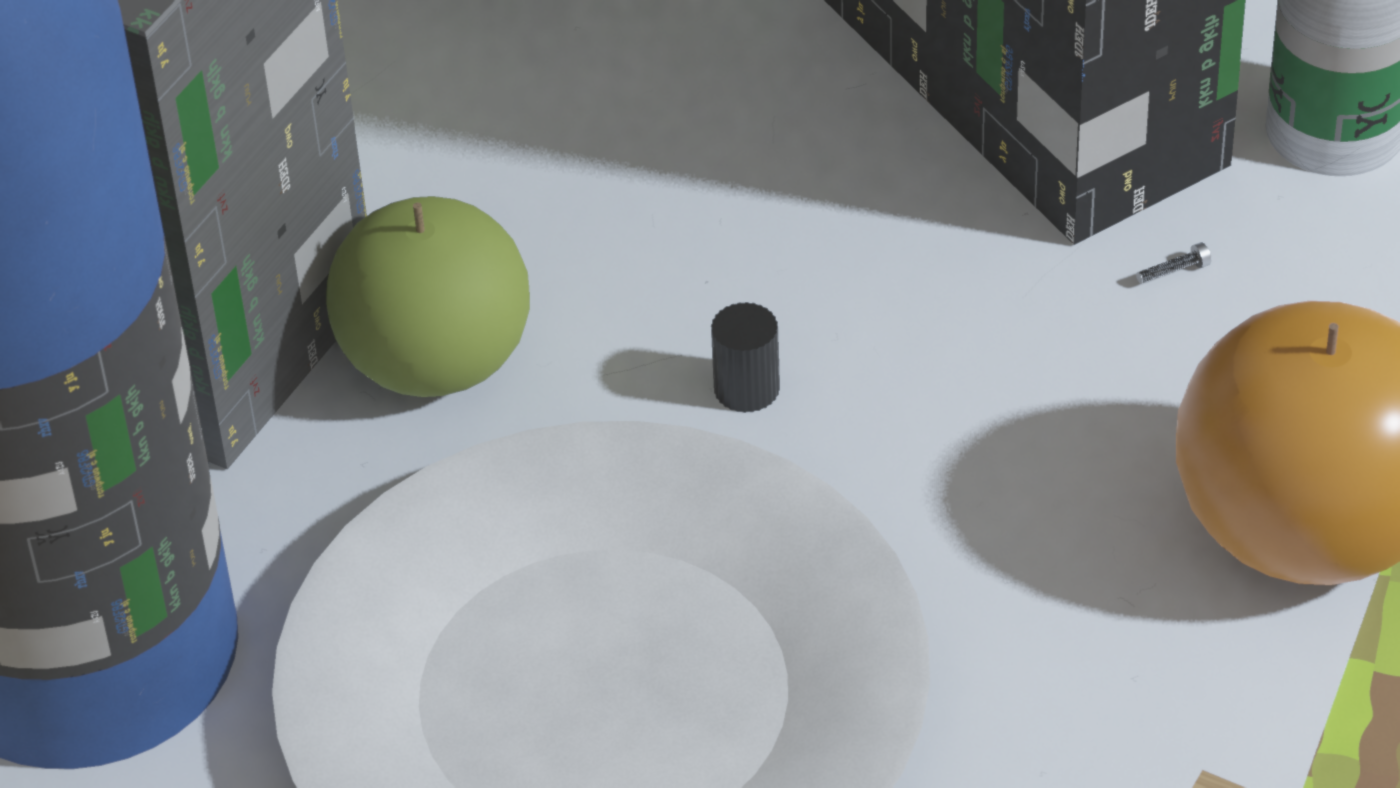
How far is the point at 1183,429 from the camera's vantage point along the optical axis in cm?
110.0

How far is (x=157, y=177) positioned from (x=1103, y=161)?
29.4 cm

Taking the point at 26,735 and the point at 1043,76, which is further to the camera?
the point at 1043,76

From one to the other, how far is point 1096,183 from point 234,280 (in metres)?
0.265

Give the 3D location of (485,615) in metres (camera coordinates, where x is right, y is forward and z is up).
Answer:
(-0.061, 1.119, -0.063)

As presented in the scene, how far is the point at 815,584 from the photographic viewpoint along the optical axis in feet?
3.653

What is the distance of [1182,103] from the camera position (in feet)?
3.932

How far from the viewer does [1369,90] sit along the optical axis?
1.204 m

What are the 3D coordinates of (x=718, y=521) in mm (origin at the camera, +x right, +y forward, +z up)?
(5, 1131, -37)

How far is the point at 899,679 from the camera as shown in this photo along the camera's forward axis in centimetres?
108.5

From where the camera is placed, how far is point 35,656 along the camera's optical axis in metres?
1.055

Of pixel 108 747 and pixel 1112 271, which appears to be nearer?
pixel 108 747

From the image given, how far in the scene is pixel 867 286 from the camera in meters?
1.206

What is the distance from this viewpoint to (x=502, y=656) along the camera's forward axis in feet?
3.636

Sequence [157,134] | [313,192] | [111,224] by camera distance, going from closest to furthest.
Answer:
[111,224] < [157,134] < [313,192]

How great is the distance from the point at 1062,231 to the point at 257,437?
25.5 centimetres

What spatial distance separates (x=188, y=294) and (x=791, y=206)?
0.212 meters
